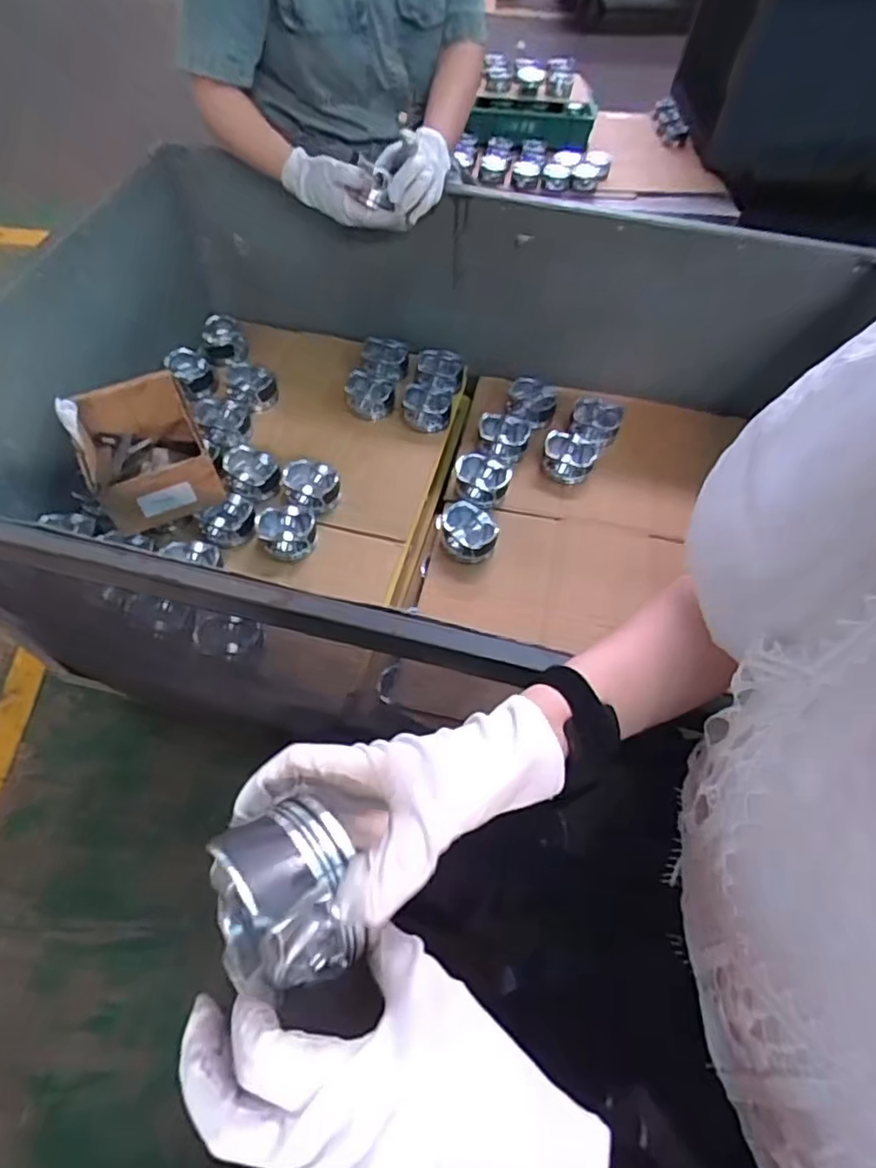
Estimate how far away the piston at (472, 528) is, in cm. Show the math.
Endpoints: (469, 501), (469, 564)
True size ~ 9.4 cm
Apparent size = 564 - 501 = 63 px
Focal length ~ 620 px
Depth = focal length * true size / apparent size = 620 * 9.4 / 63 = 92.5 cm
